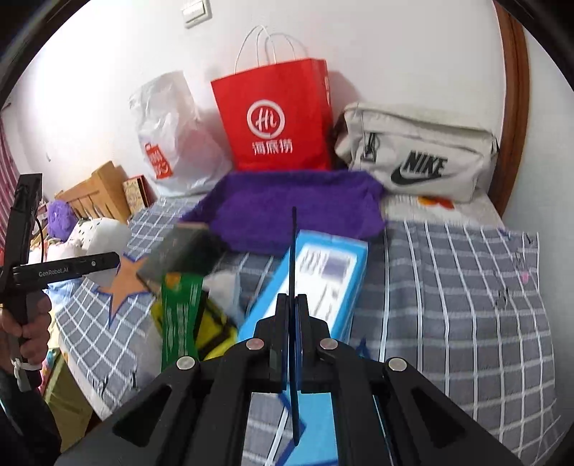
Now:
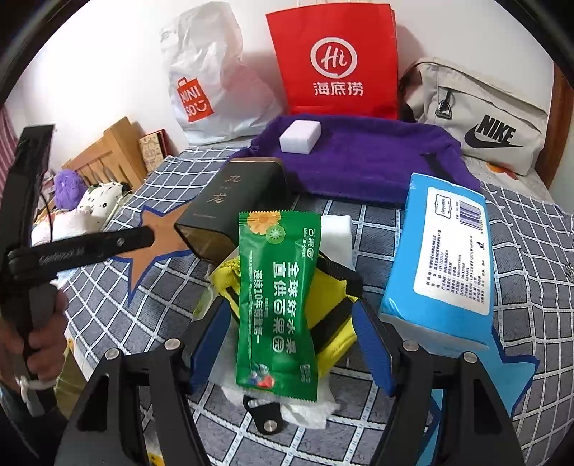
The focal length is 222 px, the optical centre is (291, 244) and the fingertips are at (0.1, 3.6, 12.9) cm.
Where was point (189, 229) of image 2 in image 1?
[144, 279]
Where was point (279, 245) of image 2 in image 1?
[179, 295]
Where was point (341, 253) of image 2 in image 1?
[226, 301]
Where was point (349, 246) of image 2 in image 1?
[232, 296]
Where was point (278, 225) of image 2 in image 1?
[179, 283]
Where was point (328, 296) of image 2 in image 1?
[210, 330]
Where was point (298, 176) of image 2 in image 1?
[222, 237]
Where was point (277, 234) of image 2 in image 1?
[178, 289]
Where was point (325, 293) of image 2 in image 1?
[209, 328]
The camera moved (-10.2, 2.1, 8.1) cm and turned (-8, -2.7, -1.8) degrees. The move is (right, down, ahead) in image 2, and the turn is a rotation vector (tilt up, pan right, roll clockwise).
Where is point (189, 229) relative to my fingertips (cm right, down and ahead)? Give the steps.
Same point in image 1: (144, 279)
Lens distortion: too large to triangulate
Depth by eye ≈ 19.7 cm
Right of the camera ≈ -9.9 cm
Down from the camera ≈ -1.4 cm
Offset = (right, down, depth) − fingertips = (-9.9, -1.4, 19.7) − (0.1, 3.6, 12.9) = (-10.0, -5.0, 6.8) cm
If I closed now, would that point be between the fingertips? no
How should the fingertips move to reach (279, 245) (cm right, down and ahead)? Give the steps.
Same point in image 1: (179, 295)
Lens distortion: too large to triangulate
Depth by eye ≈ 13.7 cm
Right of the camera = (x − centre x) × depth ÷ focal length = (279 − 291) × 13.7 ÷ 222 = -0.7 cm
Down from the camera = (y − centre y) × depth ÷ focal length = (245 − 244) × 13.7 ÷ 222 = 0.1 cm
Offset = (right, down, depth) − fingertips = (-0.7, 0.1, 13.7) − (0.1, 3.6, 12.9) = (-0.8, -3.5, 0.8) cm
If I closed now, would that point be between the fingertips? no
